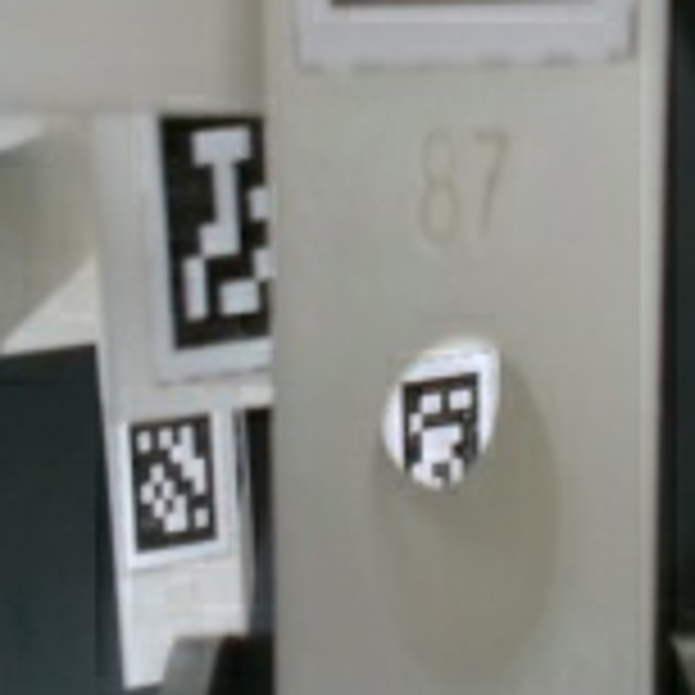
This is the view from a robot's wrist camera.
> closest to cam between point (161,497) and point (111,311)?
Closer: point (111,311)
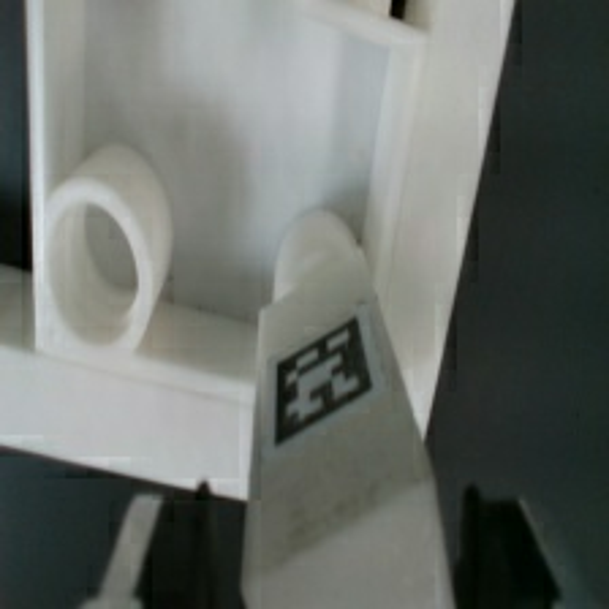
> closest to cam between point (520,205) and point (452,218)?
Closer: point (452,218)
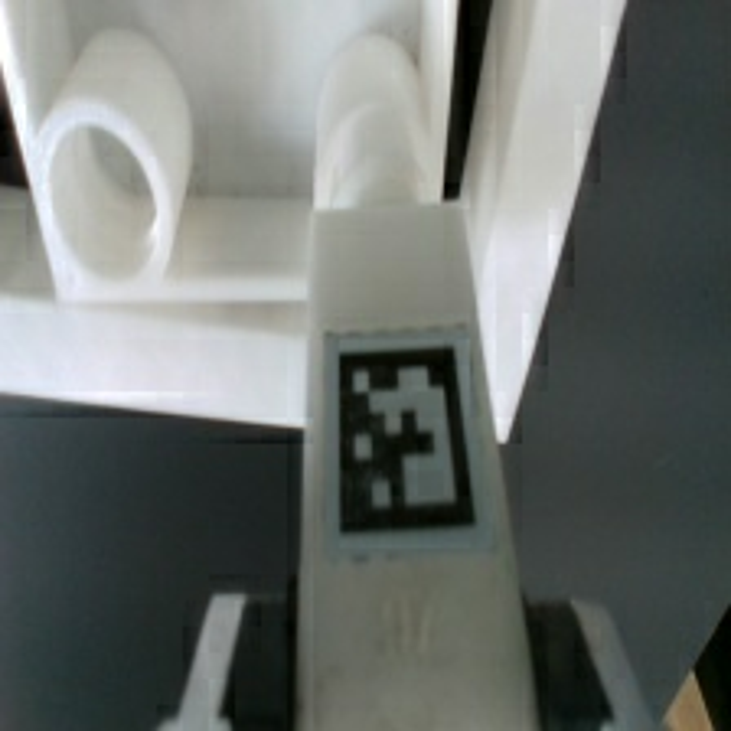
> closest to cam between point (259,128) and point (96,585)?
Closer: point (259,128)
